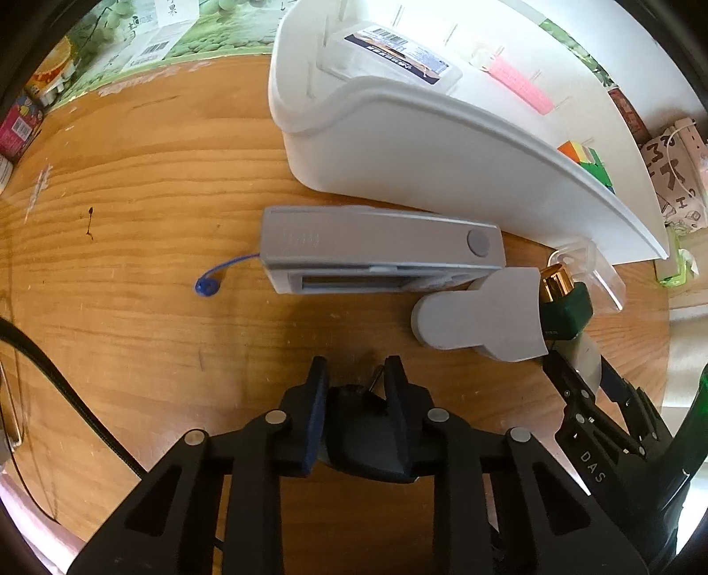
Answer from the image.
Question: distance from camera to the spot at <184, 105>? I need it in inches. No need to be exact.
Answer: approximately 5 inches

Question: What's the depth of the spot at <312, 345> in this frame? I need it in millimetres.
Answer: approximately 130 millimetres

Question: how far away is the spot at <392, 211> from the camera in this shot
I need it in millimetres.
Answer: approximately 86 millimetres

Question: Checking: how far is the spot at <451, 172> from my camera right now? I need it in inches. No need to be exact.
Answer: approximately 4 inches

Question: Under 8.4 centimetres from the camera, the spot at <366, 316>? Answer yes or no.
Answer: no

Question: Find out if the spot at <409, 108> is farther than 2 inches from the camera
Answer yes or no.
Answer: yes

